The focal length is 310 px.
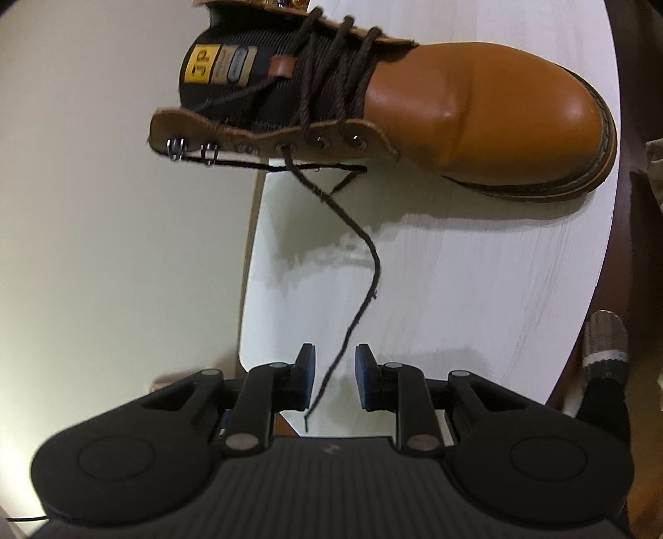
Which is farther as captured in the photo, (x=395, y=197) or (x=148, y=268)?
(x=148, y=268)

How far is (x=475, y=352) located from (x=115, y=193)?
1.503 metres

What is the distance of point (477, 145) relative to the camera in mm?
108

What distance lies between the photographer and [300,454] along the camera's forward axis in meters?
0.056

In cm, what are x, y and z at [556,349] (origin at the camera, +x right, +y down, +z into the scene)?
(11.3, 3.3, 12.6)

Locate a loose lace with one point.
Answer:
[377,265]

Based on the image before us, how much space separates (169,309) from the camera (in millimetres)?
1479

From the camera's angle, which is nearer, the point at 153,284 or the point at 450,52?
the point at 450,52

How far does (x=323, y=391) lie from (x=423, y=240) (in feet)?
0.534

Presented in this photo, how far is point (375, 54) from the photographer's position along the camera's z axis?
4.62 inches

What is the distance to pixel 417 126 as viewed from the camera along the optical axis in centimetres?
11.6

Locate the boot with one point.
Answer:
(456, 124)

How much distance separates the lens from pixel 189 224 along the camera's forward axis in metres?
1.399

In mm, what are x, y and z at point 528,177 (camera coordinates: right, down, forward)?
(82, -46, 106)

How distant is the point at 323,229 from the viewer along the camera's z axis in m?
0.264

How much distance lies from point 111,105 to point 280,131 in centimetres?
144.1

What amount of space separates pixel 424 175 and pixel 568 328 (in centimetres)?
12.9

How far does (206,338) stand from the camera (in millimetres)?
1697

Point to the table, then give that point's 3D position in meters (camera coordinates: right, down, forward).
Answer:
(476,290), at (0.081, 0.003, 0.164)

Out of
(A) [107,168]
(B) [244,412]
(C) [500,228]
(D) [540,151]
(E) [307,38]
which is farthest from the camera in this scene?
(A) [107,168]
